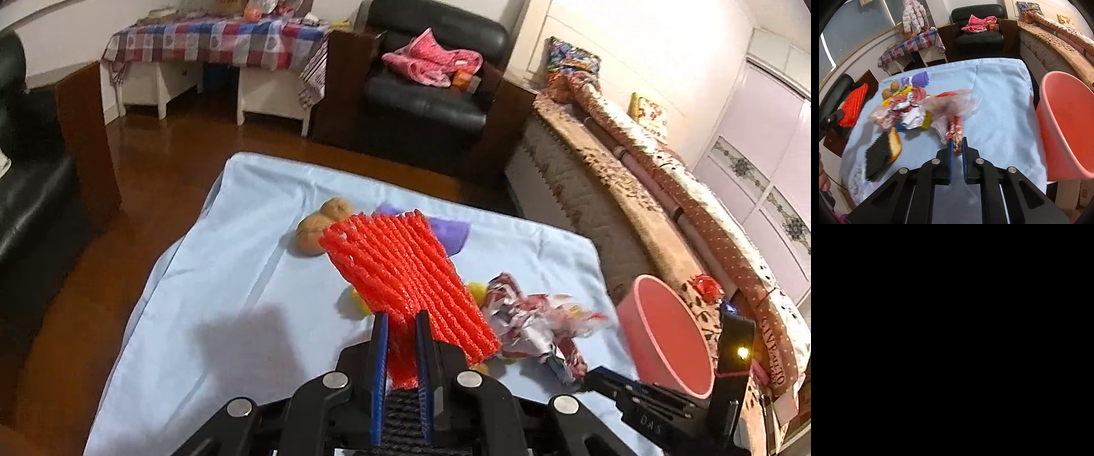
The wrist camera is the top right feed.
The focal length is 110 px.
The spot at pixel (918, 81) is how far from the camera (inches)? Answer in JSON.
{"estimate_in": 10.0}

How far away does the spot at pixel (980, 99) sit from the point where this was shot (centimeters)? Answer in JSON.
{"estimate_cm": 19.3}

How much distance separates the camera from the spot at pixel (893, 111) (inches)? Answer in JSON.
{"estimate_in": 5.9}

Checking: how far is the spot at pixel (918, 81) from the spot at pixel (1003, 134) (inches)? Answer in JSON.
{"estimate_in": 9.1}

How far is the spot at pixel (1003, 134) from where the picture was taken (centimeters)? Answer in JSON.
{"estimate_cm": 14.1}

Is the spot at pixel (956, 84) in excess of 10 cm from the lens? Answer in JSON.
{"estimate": true}

